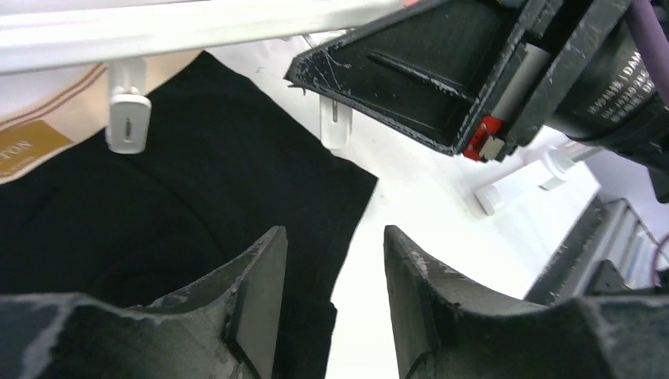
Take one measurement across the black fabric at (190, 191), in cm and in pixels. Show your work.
True size: about 19.8 cm
Edge pixels: (48, 161), (355, 226)
Size in the image = sqrt((355 - 48)^2 + (226 - 161)^2) = 314 px
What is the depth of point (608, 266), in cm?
44.9
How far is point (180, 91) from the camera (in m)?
0.242
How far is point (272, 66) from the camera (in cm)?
30.0
